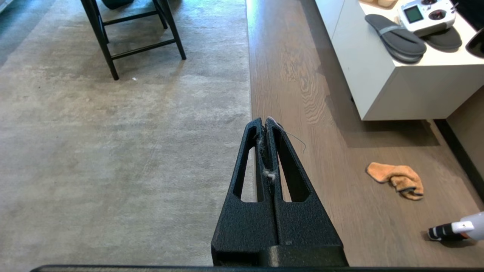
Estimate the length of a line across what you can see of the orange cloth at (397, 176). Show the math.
Physical span ≈ 9.7 cm
Endpoints: (393, 185), (404, 165)
Apparent span = √((404 - 393)² + (185 - 165)²) = 23 px
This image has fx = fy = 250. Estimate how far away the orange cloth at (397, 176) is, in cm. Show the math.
Depth = focal length × physical span / apparent span = 250 × 9.7 / 23 = 105.4 cm
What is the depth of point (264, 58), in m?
1.464
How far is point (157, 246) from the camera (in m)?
0.880
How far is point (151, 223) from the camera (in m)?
0.926
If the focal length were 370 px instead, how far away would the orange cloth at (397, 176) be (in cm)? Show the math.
Depth = focal length × physical span / apparent span = 370 × 9.7 / 23 = 156.0 cm
